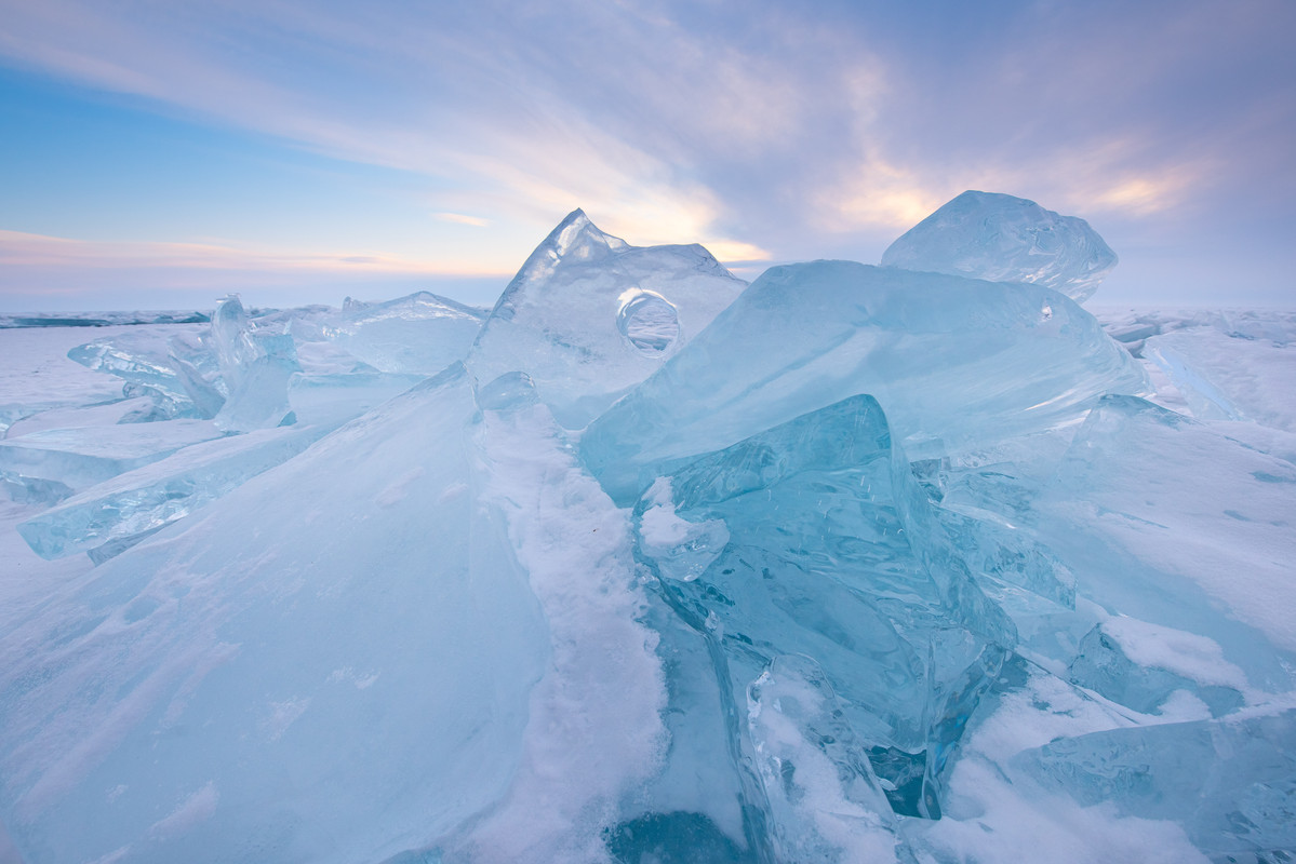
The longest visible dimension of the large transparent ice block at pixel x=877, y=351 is 1.20 m.
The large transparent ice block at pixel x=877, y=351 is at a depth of 1.32 m.
